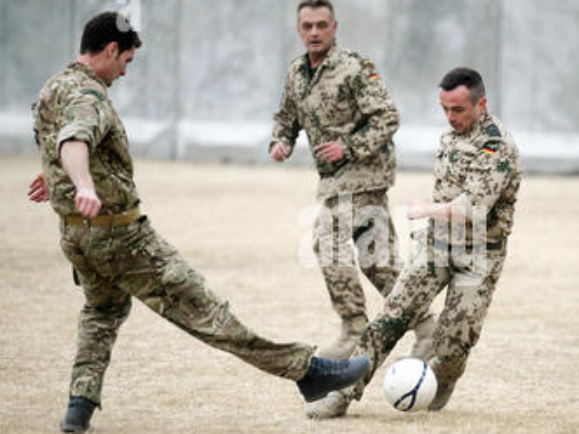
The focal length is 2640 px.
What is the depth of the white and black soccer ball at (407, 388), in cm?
1310.2
